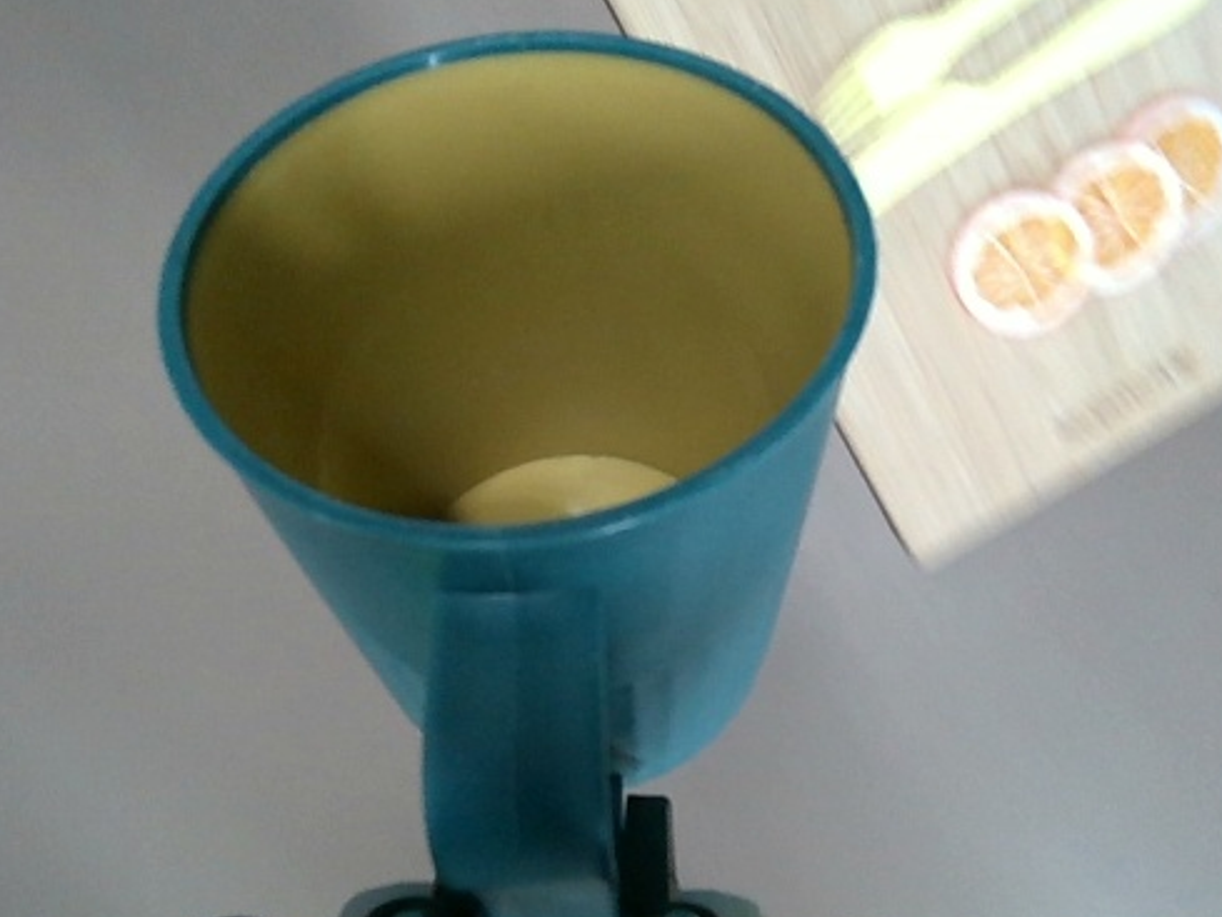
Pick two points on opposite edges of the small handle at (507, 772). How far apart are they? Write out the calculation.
Actual size ~ 2.0 cm
Opposite edges: (423, 776), (608, 769)
Size in pixels = sqrt((608 - 423)**2 + (776 - 769)**2) = 185 px
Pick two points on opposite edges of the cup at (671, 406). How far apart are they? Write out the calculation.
Actual size ~ 7.6 cm
Opposite edges: (320, 596), (868, 301)
Size in pixels = sqrt((868 - 320)**2 + (596 - 301)**2) = 622 px
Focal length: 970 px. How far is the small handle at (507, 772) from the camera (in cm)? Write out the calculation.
Distance = focal length * actual size / size in pixels = 970 * 2.0 / 185 = 10.5 cm
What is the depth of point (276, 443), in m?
0.14
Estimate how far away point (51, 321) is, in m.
0.40
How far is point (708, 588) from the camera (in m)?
0.12
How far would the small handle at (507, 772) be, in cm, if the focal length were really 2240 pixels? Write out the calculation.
Distance = focal length * actual size / size in pixels = 2240 * 2.0 / 185 = 24.2 cm
